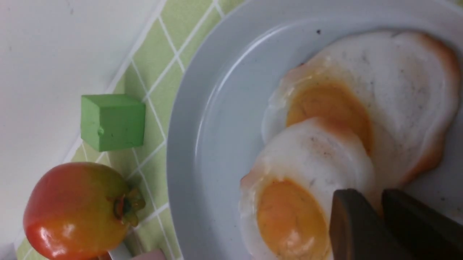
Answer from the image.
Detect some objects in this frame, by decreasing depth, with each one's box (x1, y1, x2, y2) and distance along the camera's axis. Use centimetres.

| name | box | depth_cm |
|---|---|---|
| green block | [81, 94, 145, 152] | 24.0 |
| gray plate | [167, 0, 463, 260] | 19.7 |
| fried egg | [239, 117, 375, 260] | 13.6 |
| fried egg | [262, 30, 460, 200] | 11.6 |

